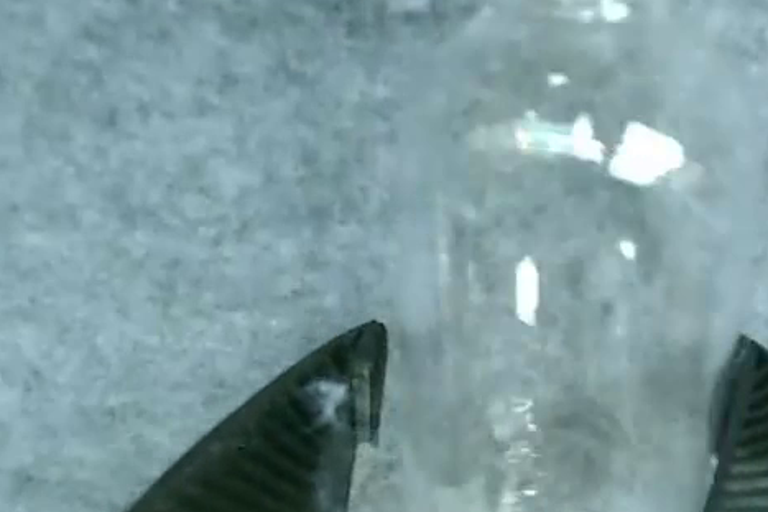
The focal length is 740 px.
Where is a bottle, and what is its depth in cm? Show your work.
Pixel: (579, 140)
Opposite edges: (402, 223), (747, 241)
Size in pixels = sqrt((747 - 402)^2 + (241 - 223)^2) = 345 px
Physical size: about 5.2 cm
Depth = focal length * physical size / size in pixels = 740 * 5.2 / 345 = 11.2 cm
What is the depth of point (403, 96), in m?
0.10
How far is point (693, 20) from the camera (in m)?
0.10
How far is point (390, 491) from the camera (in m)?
0.13
